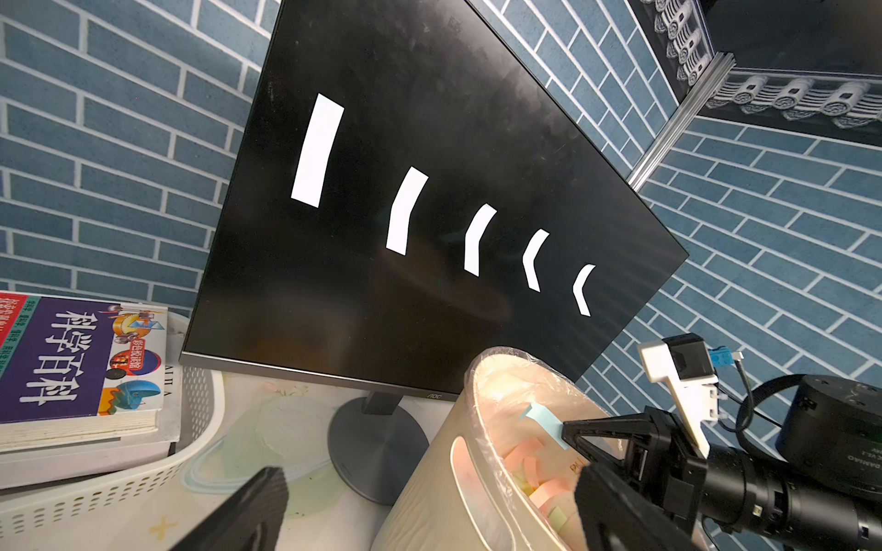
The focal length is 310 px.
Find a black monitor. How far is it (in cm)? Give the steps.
Position in the image: (433, 226)
Endpoints: (230, 370), (543, 87)
Apparent span = sqrt((543 - 230)^2 + (370 - 87)^2) = 422 px
Physical span: about 40.0 cm
Distance = focal length * physical span / apparent span = 310 * 40.0 / 422 = 29.4 cm
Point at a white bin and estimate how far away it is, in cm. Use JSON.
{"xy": [463, 508], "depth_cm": 26.0}
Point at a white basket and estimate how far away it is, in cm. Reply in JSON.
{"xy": [81, 494], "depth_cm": 28.7}
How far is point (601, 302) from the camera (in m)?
0.486
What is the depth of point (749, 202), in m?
0.649
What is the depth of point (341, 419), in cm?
54.3
